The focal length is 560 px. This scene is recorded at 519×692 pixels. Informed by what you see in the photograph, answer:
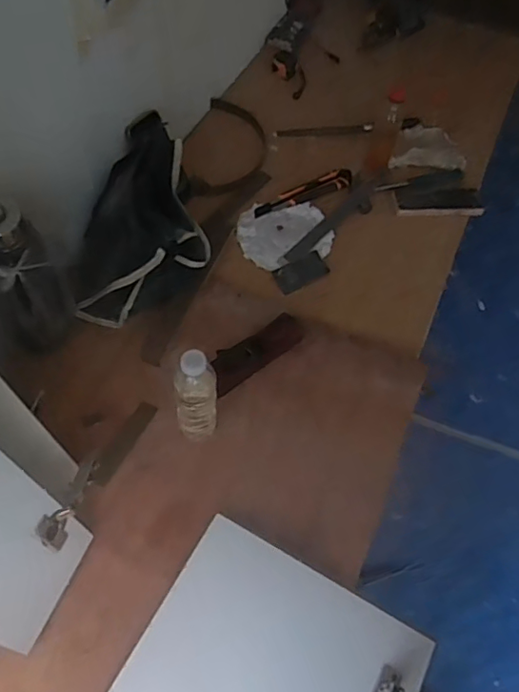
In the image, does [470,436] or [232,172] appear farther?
[470,436]

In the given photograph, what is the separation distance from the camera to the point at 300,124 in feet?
4.08

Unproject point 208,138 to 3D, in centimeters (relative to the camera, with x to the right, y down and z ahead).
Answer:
(-10.8, -43.5, 119.1)

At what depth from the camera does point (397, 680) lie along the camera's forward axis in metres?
0.67

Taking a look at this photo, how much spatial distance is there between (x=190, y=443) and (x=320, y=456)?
19.2cm

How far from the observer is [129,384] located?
88.7cm

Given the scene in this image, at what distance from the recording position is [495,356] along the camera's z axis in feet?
5.90

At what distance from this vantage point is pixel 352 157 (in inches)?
46.89

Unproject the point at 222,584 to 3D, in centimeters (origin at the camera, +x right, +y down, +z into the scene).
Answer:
(-4.8, 30.4, 71.7)

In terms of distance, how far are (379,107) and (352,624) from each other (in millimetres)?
1043

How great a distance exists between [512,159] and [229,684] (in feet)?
5.90

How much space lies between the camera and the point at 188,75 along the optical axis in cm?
106.3

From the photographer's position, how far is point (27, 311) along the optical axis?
0.78 meters

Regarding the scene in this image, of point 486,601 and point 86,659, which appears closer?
point 86,659

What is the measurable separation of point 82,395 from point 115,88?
18.94 inches

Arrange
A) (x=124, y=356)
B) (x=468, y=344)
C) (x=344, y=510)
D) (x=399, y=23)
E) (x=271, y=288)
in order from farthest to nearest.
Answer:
(x=468, y=344), (x=399, y=23), (x=271, y=288), (x=124, y=356), (x=344, y=510)

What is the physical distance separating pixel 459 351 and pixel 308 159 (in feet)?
2.64

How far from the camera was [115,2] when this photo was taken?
31.31 inches

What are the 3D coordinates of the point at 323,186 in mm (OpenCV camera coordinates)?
(129, -322, 1144)

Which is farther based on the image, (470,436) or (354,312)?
(470,436)

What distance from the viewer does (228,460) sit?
81.4 centimetres

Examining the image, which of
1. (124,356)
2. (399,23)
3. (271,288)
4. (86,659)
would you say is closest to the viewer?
(86,659)

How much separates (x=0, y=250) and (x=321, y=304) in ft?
1.71
